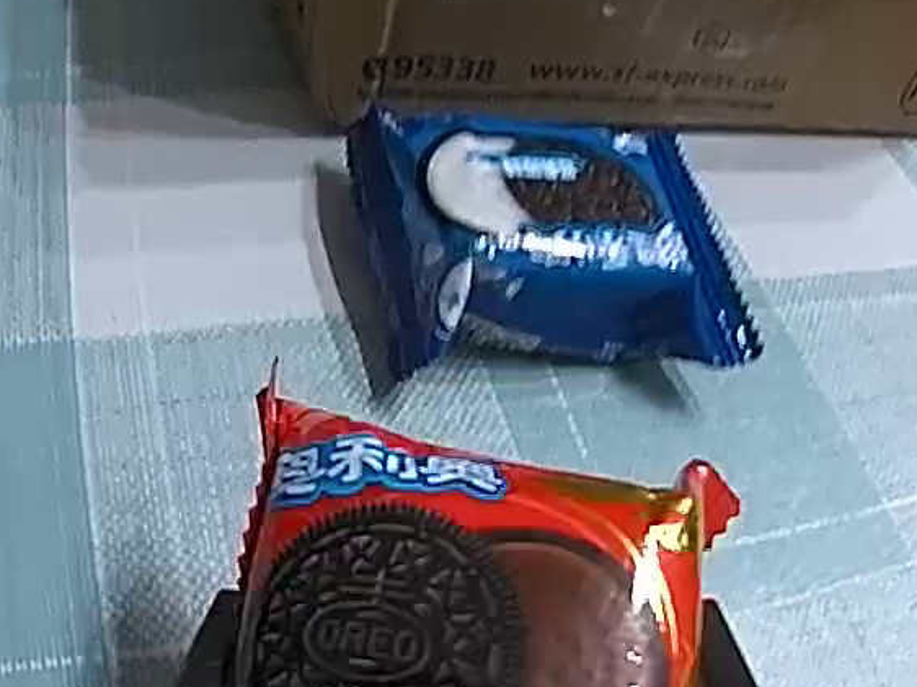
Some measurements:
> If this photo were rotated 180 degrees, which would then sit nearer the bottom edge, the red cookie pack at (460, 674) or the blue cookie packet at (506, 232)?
The blue cookie packet.
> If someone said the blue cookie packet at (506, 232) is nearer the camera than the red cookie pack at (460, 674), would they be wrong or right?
Wrong.
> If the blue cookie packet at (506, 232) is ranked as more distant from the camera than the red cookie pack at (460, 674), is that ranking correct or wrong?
Correct.
